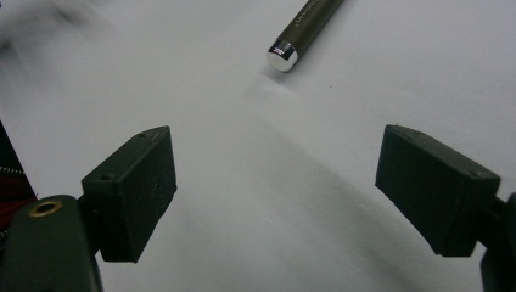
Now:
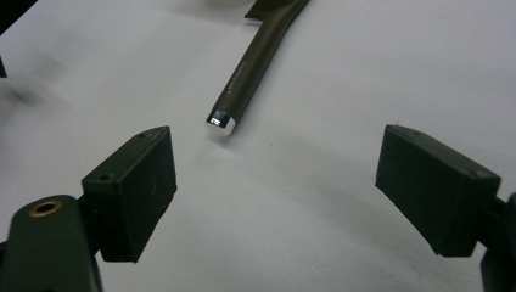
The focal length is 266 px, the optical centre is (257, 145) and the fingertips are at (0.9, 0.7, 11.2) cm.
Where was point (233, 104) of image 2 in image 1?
[299, 36]
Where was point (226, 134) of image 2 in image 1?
[286, 69]
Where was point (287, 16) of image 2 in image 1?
out of view
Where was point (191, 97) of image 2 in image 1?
[249, 32]
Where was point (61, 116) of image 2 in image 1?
[107, 38]
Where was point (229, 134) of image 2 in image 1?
[288, 69]
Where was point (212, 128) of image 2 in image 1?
[272, 59]
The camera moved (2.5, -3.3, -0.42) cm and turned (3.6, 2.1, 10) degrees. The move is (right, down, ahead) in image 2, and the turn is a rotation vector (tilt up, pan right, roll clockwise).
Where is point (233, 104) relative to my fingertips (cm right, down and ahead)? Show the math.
Match in image 1: (299, 36)
Lens distortion: small
Without the rotation = (299, 36) rotated by (-3.6, -2.1, -10) degrees = (271, 51)
Disparity in y = 51 - 104 = -53 px
Pixels from centre = 51 - 145 = -94 px
Depth = (focal length * move down - pixels from centre * move ahead) / disparity = (266 * (-3.3) - (-94) * (-0.42)) / (-53) = (-877.8 - 39.48) / (-53) = -917.28 / (-53) = 17.3 cm
Right of the camera = (x - centre x) * depth / focal length = (233 - 257) * 17.3 / 266 = -1.6 cm
Down from the camera = (y - centre y) * depth / focal length = (104 - 145) * 17.3 / 266 = -2.7 cm
Offset = (right, down, depth) - fingertips = (-1.6, -2.7, 17.3) - (0.9, 0.7, 11.2) = (-2.5, -3.4, 6.1) cm
Would closing now pinch that exact spot? no
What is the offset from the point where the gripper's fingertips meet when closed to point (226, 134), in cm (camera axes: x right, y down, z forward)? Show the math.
Match in image 1: (286, 69)
Lens distortion: small
Without the rotation = (286, 69) rotated by (-3.6, -2.1, -10) degrees = (264, 84)
Disparity in y = 84 - 134 = -50 px
Pixels from centre = 84 - 145 = -61 px
Depth = (focal length * move down - pixels from centre * move ahead) / disparity = (266 * (-3.3) - (-61) * (-0.42)) / (-50) = (-877.8 - 25.62) / (-50) = -903.42 / (-50) = 18.1 cm
Right of the camera = (x - centre x) * depth / focal length = (226 - 257) * 18.1 / 266 = -2.1 cm
Down from the camera = (y - centre y) * depth / focal length = (134 - 145) * 18.1 / 266 = -0.7 cm
Offset = (right, down, depth) - fingertips = (-2.1, -0.7, 18.1) - (0.9, 0.7, 11.2) = (-3.0, -1.4, 6.9) cm
Would closing now pinch that exact spot? no
